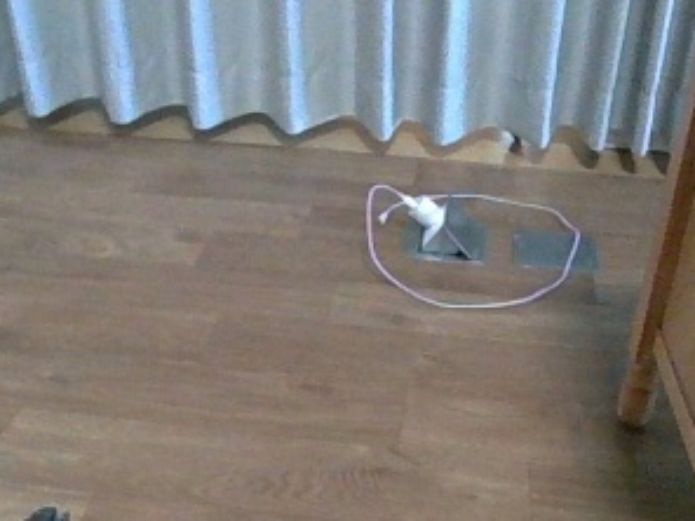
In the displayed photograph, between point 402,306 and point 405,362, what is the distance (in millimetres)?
125

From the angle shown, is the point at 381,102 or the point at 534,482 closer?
the point at 534,482

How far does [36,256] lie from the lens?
1.268 meters

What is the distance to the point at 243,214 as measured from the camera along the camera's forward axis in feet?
4.625

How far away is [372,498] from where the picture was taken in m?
0.896

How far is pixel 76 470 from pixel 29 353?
21.3 centimetres

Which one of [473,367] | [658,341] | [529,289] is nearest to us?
[658,341]

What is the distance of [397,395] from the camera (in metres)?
1.042

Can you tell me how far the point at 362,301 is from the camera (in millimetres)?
1207

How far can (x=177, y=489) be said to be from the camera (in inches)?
35.31

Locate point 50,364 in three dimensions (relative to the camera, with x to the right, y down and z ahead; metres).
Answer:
(-0.336, 0.119, 1.060)

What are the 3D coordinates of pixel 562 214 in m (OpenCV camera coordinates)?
(0.335, -0.069, 1.470)

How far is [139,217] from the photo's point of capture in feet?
4.544

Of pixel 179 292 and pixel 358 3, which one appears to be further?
pixel 358 3

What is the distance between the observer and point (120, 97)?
1.611m

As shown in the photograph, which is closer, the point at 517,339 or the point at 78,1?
the point at 517,339

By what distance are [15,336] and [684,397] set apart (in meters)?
0.749

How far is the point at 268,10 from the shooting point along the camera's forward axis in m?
1.548

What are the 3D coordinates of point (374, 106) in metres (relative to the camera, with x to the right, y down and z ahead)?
(0.046, -0.253, 1.597)

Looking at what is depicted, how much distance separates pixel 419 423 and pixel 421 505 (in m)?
0.128

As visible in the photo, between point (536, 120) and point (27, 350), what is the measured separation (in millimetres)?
909

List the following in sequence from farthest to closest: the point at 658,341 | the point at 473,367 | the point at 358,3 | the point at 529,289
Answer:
1. the point at 358,3
2. the point at 529,289
3. the point at 473,367
4. the point at 658,341

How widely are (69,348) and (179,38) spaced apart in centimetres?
66.8
